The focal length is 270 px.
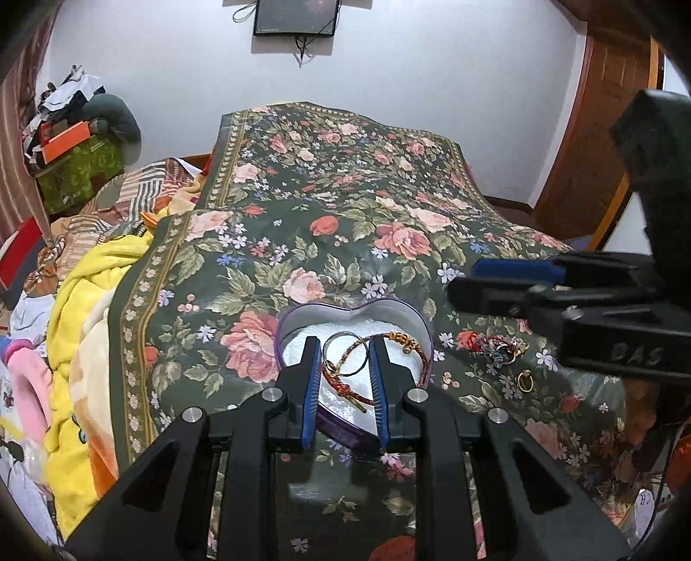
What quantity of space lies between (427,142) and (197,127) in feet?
4.030

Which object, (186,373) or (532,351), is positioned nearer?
(186,373)

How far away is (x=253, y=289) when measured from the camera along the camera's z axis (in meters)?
0.214

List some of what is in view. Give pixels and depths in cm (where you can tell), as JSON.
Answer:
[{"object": "purple heart-shaped tin", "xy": [285, 328], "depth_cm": 15.9}, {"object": "silver bangle", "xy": [346, 358]}]

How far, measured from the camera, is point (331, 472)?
0.121 m

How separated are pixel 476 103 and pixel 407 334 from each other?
5.880 ft

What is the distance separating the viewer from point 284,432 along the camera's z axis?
0.066 m

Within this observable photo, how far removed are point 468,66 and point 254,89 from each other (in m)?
1.259

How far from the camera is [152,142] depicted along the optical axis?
1.086m

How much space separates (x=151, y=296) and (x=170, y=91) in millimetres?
1479

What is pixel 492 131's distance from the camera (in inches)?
56.89

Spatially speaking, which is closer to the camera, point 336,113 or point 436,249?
point 436,249

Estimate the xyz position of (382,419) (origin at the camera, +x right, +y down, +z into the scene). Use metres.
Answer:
(0.011, 0.043, 0.073)

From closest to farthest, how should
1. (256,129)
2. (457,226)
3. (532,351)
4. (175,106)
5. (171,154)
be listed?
1. (532,351)
2. (457,226)
3. (256,129)
4. (175,106)
5. (171,154)

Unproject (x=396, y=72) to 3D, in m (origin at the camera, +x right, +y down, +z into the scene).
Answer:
(0.274, -1.140, 1.128)

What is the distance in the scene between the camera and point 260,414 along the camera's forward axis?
0.068 meters

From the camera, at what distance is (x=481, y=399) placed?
0.553 ft

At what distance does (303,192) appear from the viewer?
18.94 inches
